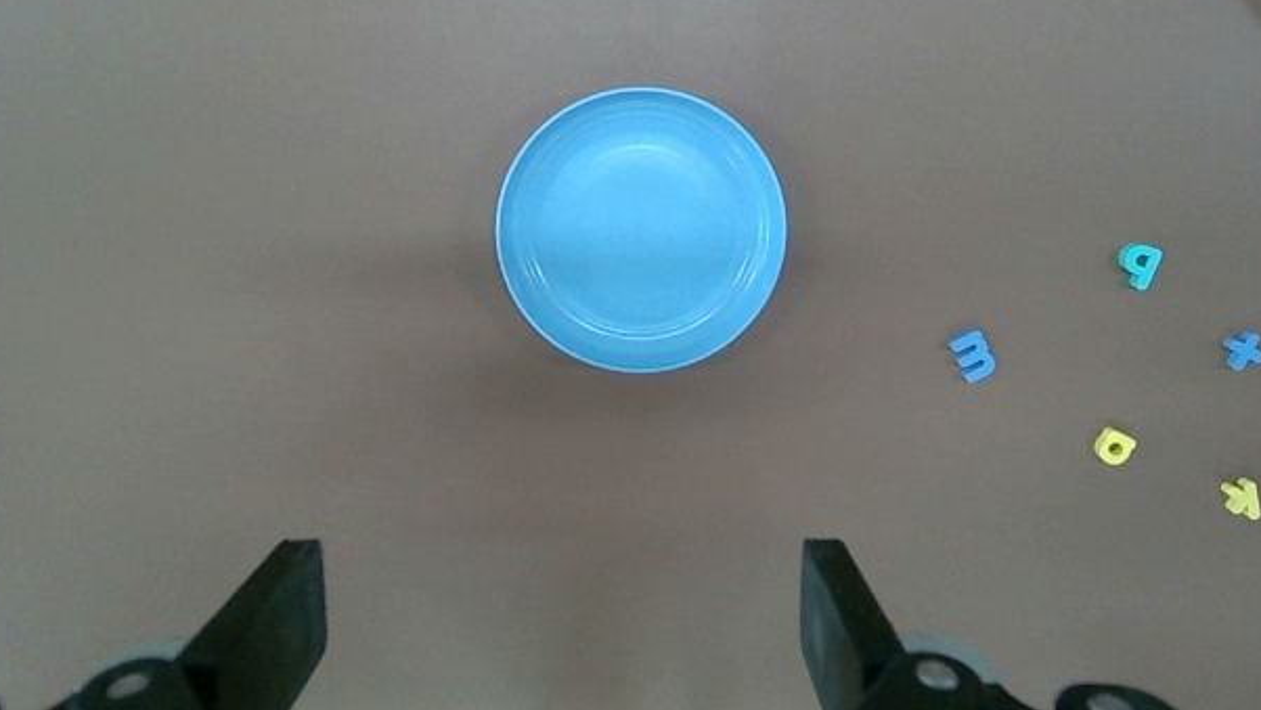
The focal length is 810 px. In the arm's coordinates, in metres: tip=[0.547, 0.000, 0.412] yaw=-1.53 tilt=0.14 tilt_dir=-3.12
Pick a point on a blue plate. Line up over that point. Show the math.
Blue plate: pixel (639, 204)
Where the gripper would land: (603, 203)
Offset right in the picture: about 0.026 m
Offset up in the picture: about -0.001 m
Picture right, in the arm's axes = (cos(yaw), sin(yaw)) = (cos(-1.53), sin(-1.53)) = (0.041, -0.999)
Picture up, in the arm's axes = (-sin(yaw), cos(yaw)) = (0.999, 0.041)
Move = offset right * picture right + offset up * picture up = 0.026 * (0.041, -0.999) + (-0.001) * (0.999, 0.041) = (0.000, -0.026) m
Goal = tip + move = (0.547, 0.000) + (0.000, -0.026) = (0.547, -0.026) m
Distance to move = sqrt(0.000^2 + (-0.026)^2) = 0.026 m
Lined up already (within 0.02 m)? 0.026 >= 0.02, so no
